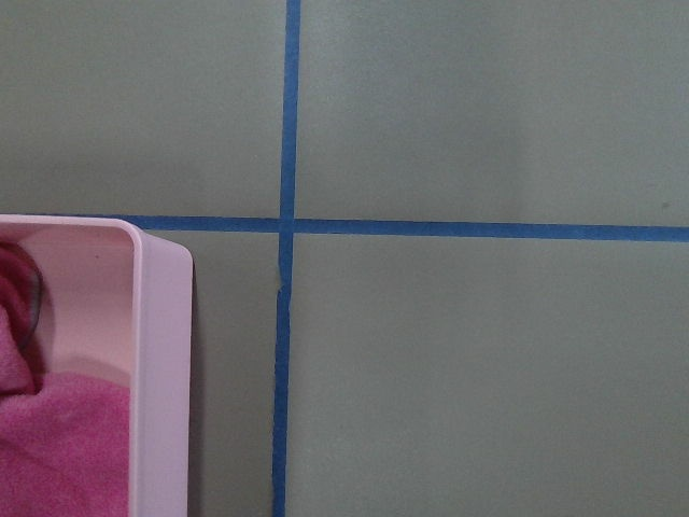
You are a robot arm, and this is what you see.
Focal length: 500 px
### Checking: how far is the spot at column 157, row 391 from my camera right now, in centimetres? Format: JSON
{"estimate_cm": 28.4}

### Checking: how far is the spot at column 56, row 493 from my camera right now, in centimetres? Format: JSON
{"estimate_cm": 33.9}

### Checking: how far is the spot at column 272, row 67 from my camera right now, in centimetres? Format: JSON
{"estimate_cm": 36.0}

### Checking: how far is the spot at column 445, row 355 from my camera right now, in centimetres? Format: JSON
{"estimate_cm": 35.4}

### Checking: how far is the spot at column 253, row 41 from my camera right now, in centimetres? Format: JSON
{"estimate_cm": 36.0}

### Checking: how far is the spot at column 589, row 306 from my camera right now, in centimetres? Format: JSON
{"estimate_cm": 35.2}

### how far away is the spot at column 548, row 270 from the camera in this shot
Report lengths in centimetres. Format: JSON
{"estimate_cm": 35.3}

